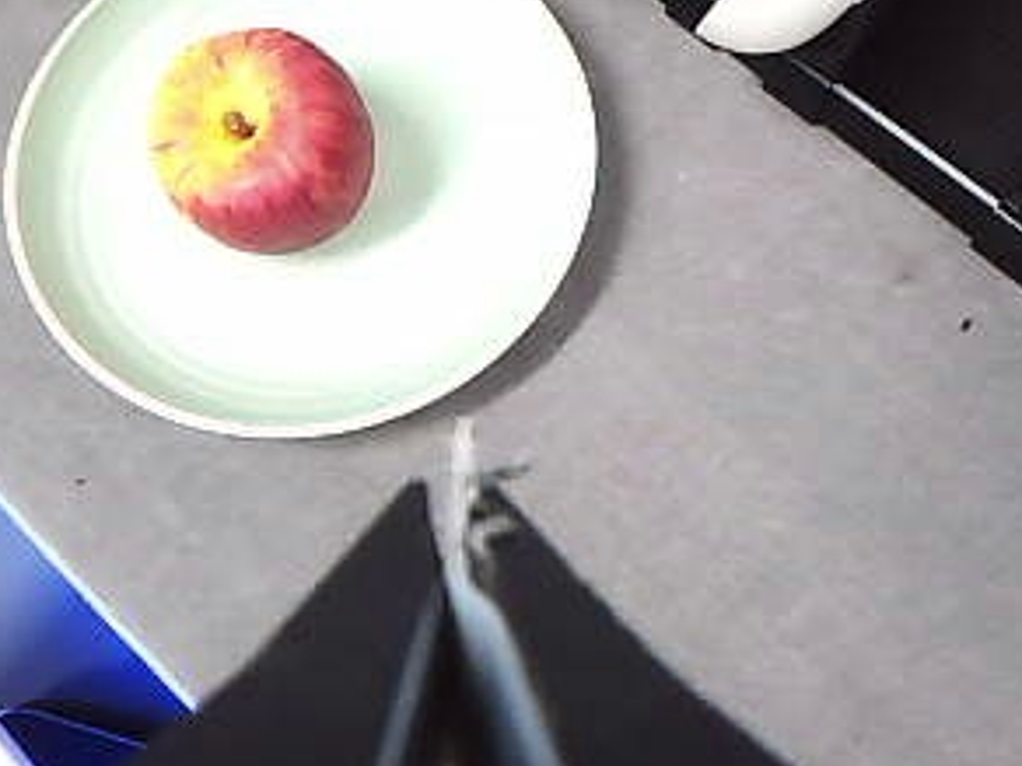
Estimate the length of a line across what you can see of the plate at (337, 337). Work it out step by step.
Real span ≈ 19.8 cm
Edges: (17, 266), (582, 78)
Apparent span = √((582 - 17)² + (266 - 78)²) = 595 px
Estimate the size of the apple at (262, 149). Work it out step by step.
Real span ≈ 7.0 cm
Edges: (262, 29), (262, 250)
Apparent span = 250 - 29 = 221 px
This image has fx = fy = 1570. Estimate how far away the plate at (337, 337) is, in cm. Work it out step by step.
Depth = focal length × real span / apparent span = 1570 × 19.8 / 595 = 52.2 cm
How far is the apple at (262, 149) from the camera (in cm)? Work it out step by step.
Depth = focal length × real span / apparent span = 1570 × 7.0 / 221 = 49.7 cm
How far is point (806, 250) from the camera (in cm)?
52.7
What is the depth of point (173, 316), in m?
0.52
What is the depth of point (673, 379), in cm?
51.2
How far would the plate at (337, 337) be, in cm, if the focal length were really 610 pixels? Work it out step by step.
Depth = focal length × real span / apparent span = 610 × 19.8 / 595 = 20.3 cm
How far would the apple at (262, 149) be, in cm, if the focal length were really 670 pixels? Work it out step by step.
Depth = focal length × real span / apparent span = 670 × 7.0 / 221 = 21.2 cm
